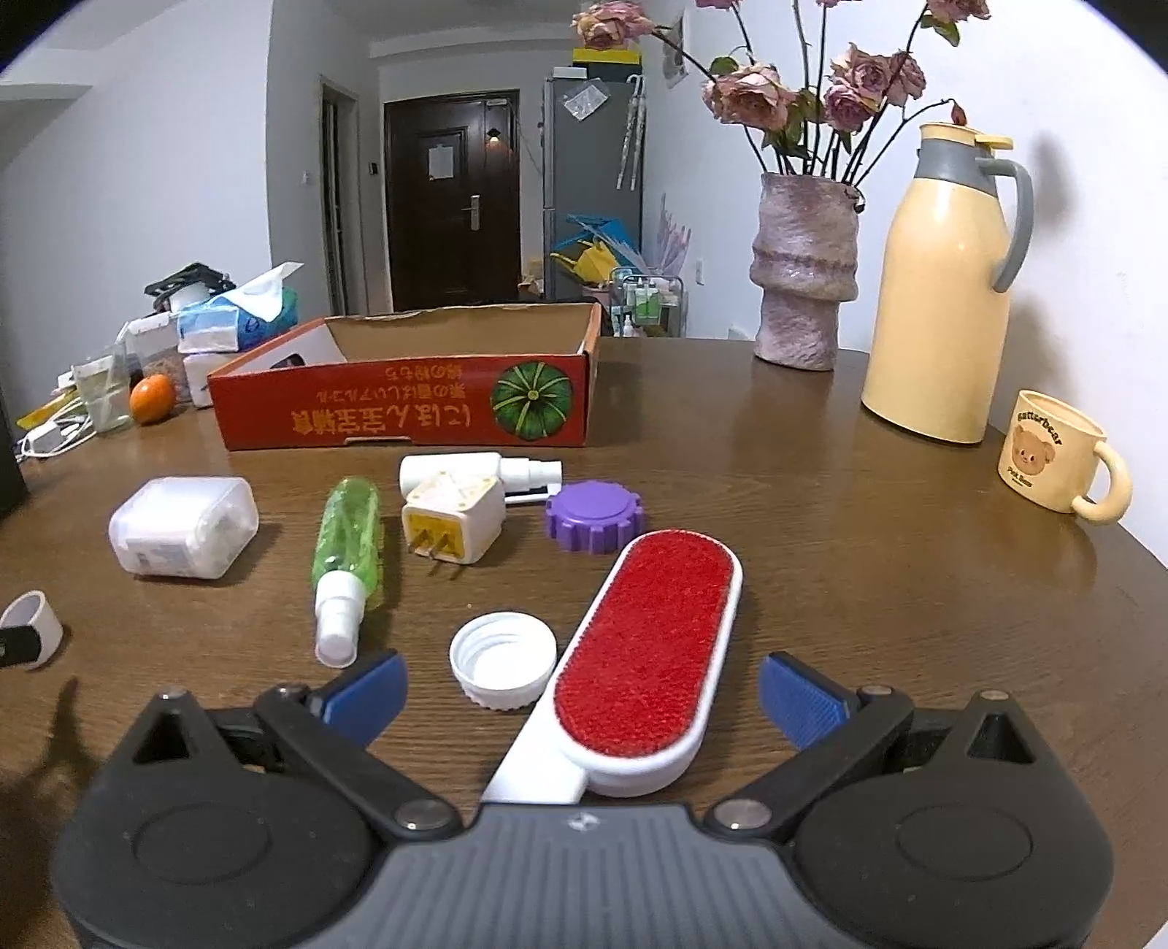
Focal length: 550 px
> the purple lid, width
2.1 inches
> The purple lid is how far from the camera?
11.2 inches
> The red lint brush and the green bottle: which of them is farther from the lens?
The green bottle
